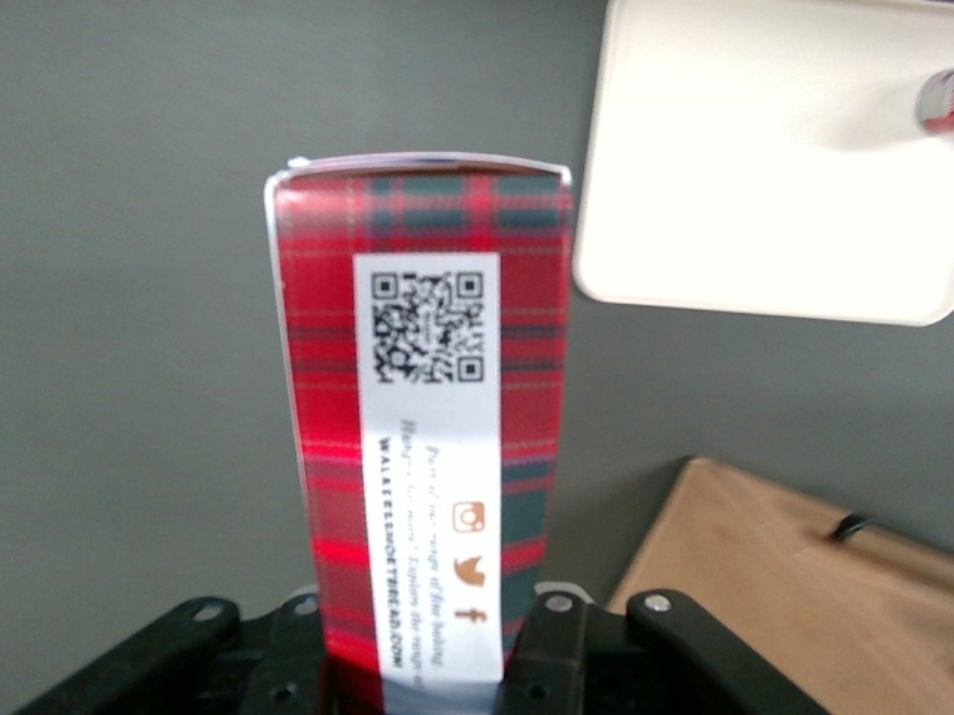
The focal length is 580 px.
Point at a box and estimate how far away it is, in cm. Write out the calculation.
Location: (421, 389)
Endpoints: (297, 434), (556, 434)
Size in pixels = 556 - 297 = 259 px
Physical size: about 3.7 cm
Depth = focal length * physical size / size in pixels = 580 * 3.7 / 259 = 8.3 cm
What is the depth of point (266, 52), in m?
0.46
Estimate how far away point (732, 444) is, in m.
0.59
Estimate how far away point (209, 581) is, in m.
0.60
